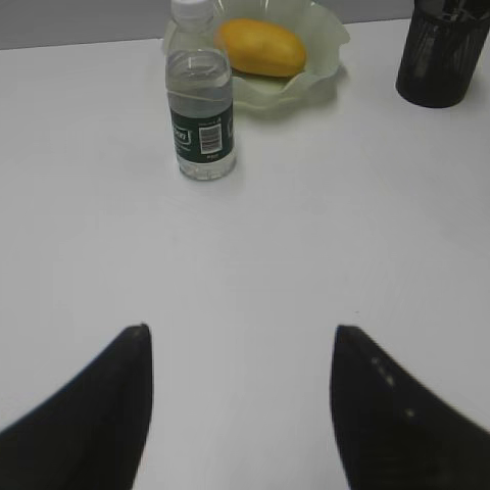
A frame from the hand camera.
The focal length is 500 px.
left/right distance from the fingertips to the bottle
It comes to 0.031 m to the left.
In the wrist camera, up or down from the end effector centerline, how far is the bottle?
That's 0.046 m up, gripper frame.
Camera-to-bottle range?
About 0.427 m.
